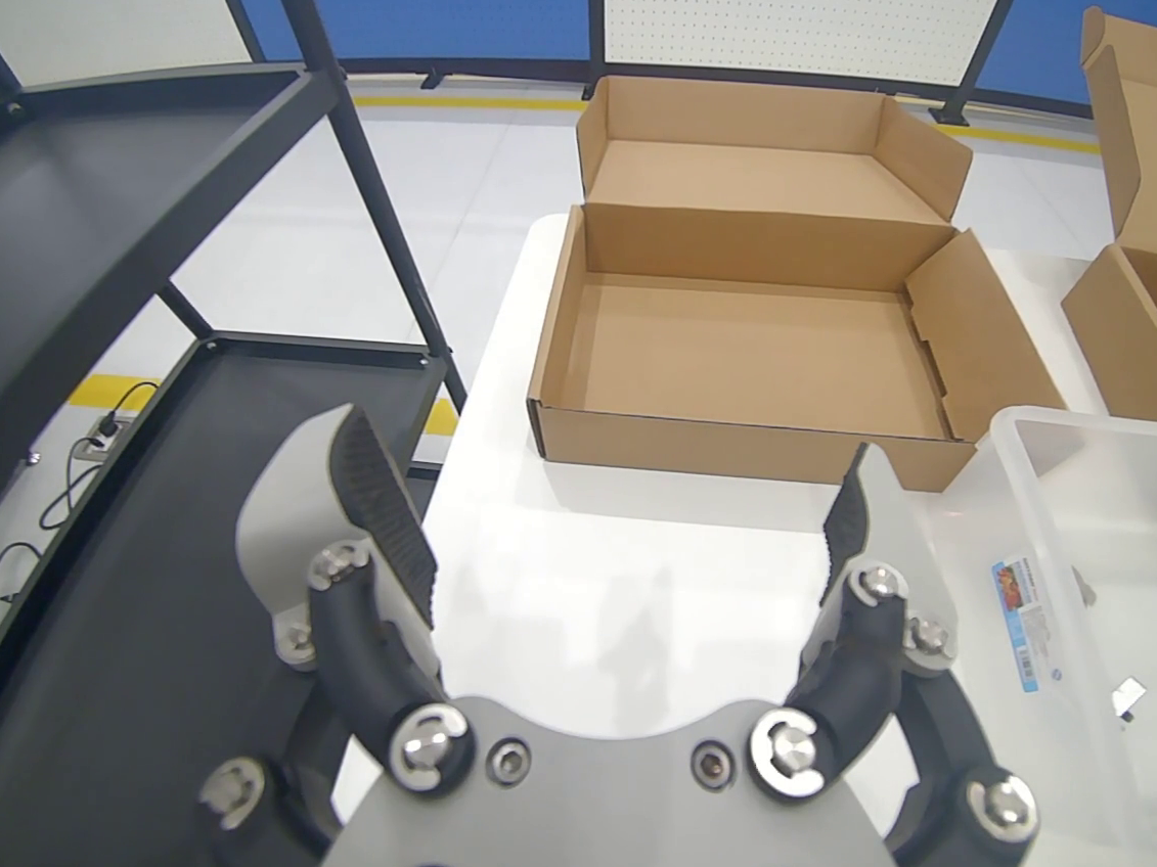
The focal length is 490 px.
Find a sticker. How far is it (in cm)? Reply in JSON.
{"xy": [1029, 622], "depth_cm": 21.2}
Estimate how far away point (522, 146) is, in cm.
168.2
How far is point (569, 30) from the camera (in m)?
1.715
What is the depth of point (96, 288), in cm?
26.3
